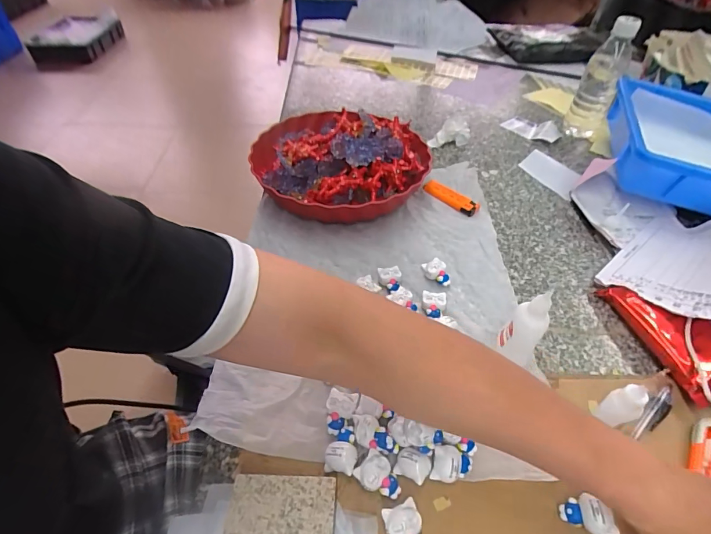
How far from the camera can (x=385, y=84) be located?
81.5 centimetres

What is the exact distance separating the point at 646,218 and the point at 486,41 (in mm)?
686

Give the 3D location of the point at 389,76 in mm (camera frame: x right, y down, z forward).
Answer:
(72, -404, 843)

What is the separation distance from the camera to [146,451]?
0.447m

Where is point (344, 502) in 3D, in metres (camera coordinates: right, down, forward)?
(-0.009, 0.177, 0.298)

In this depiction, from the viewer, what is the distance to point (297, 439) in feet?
1.050

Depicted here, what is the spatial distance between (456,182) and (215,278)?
0.445 meters

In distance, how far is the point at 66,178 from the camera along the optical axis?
0.200m

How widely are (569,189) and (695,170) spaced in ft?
0.456

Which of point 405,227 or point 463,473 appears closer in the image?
point 463,473

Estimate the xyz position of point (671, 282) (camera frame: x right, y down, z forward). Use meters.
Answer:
(0.344, 0.017, 0.433)

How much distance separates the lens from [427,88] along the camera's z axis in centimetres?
80.1

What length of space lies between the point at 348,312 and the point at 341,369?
0.134 ft

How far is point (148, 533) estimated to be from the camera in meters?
0.400

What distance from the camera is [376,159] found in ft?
1.744

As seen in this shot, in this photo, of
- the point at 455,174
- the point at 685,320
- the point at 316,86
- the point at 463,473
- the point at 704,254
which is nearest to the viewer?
the point at 463,473

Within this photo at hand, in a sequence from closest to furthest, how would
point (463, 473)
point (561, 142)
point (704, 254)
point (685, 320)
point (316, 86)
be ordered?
point (463, 473)
point (685, 320)
point (704, 254)
point (561, 142)
point (316, 86)

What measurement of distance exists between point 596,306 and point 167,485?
1.675ft

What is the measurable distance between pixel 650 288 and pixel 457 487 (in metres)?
0.307

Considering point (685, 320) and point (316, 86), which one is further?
point (316, 86)

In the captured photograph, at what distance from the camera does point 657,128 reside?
654 millimetres

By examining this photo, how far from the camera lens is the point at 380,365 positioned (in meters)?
0.244

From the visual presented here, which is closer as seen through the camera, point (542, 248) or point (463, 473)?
point (463, 473)
